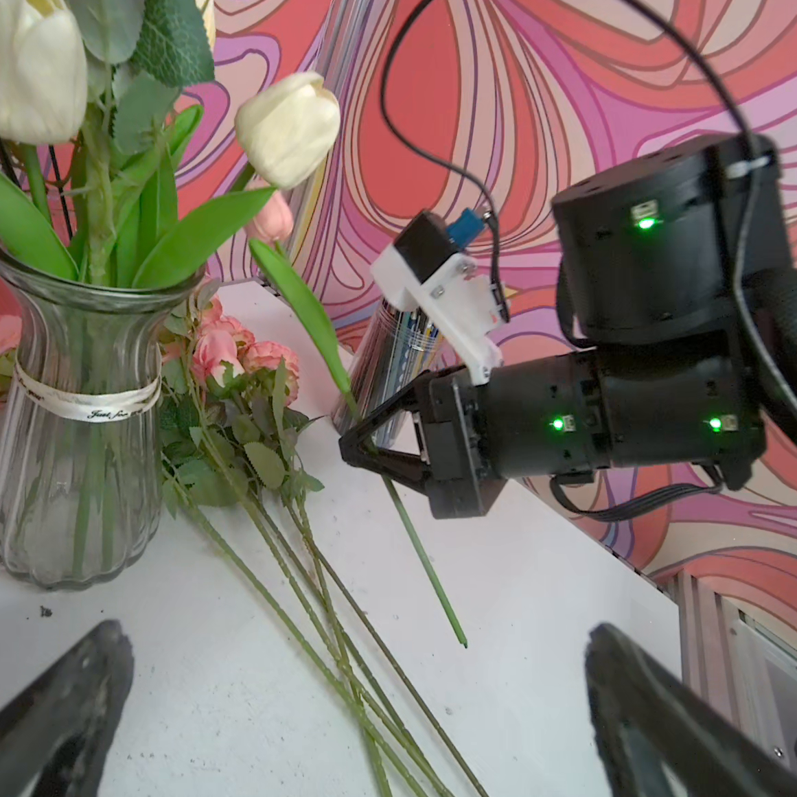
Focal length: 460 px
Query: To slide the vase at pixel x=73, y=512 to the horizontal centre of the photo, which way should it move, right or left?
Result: Right.
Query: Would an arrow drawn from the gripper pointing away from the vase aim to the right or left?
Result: Right.
